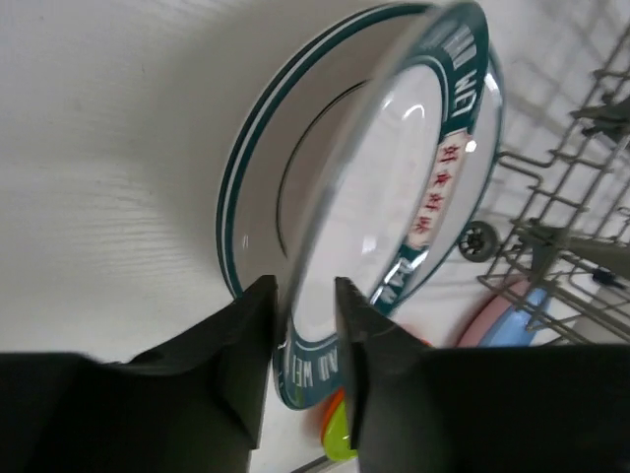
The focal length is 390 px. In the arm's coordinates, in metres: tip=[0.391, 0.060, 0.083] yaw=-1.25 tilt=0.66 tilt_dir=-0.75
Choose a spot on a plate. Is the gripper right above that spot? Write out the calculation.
Plate: at (375, 211)
Where the gripper would land: (246, 227)
Gap right in the picture ≈ 0.072 m
Gap up in the picture ≈ -0.009 m (measured in the arm's xy plane; from this camera angle, the point appears above the landing spot)
Picture right, in the arm's axes = (cos(yaw), sin(yaw)) = (cos(-1.25), sin(-1.25)) = (0.315, -0.949)
Picture up, in the arm's axes = (-sin(yaw), cos(yaw)) = (0.949, 0.315)
Move = gap right × picture right + gap up × picture up = 0.072 × (0.315, -0.949) + (-0.009) × (0.949, 0.315) = (0.014, -0.071) m
New position = tip + move = (0.391, 0.060) + (0.014, -0.071) = (0.405, -0.011) m
Length of the move = √(0.014² + (-0.071)²) = 0.072 m
Lined up (within 0.02 m)? 0.072 ≥ 0.02, so no
